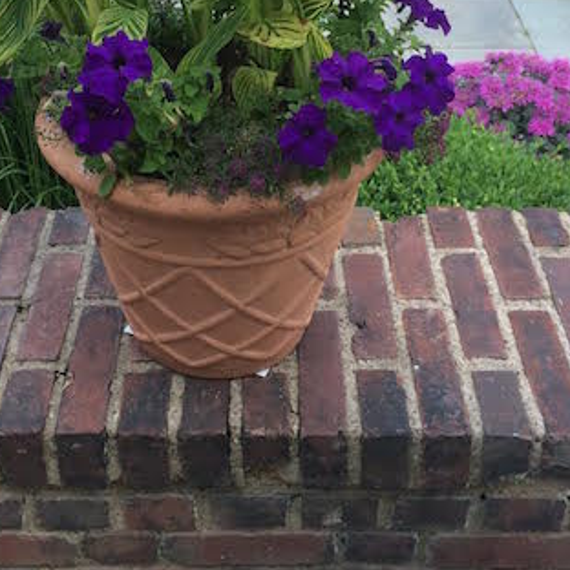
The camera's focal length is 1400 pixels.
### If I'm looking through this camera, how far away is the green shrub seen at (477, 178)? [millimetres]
~2295 millimetres

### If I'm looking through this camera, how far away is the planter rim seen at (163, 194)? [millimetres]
~1364 millimetres

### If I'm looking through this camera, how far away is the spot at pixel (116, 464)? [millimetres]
~1493 millimetres

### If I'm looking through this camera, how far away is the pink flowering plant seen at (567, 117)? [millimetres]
~2624 millimetres

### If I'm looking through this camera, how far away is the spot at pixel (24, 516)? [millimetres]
~1540 millimetres

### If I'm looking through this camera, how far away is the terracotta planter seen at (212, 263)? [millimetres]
~1416 millimetres

